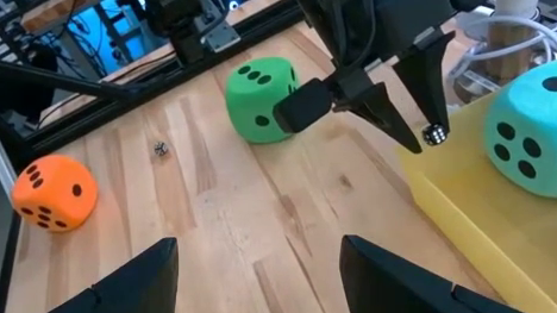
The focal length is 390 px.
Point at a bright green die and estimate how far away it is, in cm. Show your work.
Location: (263, 81)
Edge pixels: (261, 58), (261, 142)
Apparent size = 142 - 58 = 84 px
Physical size ≈ 10.3 cm
Distance from the camera = focal length · physical size / apparent size = 390 · 10.3 / 84 = 47.8 cm
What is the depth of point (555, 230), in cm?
31.1
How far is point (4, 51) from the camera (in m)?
1.554
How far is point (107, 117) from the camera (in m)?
0.698
